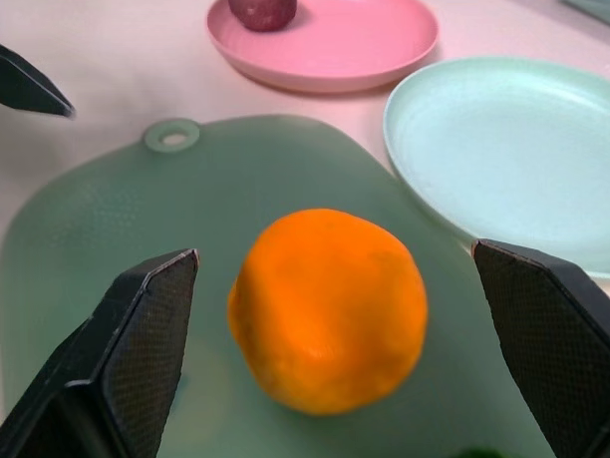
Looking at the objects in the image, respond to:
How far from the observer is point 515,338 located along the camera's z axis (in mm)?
82

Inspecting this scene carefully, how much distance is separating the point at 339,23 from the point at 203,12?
0.429ft

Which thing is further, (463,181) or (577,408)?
(463,181)

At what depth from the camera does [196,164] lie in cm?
23.9

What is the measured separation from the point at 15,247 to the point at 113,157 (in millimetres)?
76

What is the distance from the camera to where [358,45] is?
33.5cm

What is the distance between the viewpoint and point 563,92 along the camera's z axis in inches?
11.36

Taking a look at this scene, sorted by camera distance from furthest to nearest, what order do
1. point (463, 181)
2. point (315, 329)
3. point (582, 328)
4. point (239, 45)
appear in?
1. point (239, 45)
2. point (463, 181)
3. point (315, 329)
4. point (582, 328)

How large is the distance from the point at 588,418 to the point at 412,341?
63mm

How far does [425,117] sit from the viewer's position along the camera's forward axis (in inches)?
10.84

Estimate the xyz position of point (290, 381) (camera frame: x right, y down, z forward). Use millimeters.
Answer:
(-4, 44, 112)

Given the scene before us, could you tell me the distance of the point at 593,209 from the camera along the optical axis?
22.5cm

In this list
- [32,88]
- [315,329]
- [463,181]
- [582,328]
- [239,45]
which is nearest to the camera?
[582,328]

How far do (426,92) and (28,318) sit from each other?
0.280 metres

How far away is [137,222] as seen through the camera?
0.208 meters

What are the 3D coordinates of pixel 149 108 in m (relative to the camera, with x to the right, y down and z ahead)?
(-0.111, -0.086, 0.277)

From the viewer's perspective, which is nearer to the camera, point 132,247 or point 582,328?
point 582,328

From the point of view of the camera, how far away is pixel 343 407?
116 mm

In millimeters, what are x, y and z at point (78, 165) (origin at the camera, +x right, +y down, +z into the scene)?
(-139, -39, 237)

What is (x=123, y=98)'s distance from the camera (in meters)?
0.284

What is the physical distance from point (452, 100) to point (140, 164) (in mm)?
221

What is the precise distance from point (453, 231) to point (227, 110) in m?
0.173

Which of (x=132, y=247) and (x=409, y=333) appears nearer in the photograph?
(x=409, y=333)
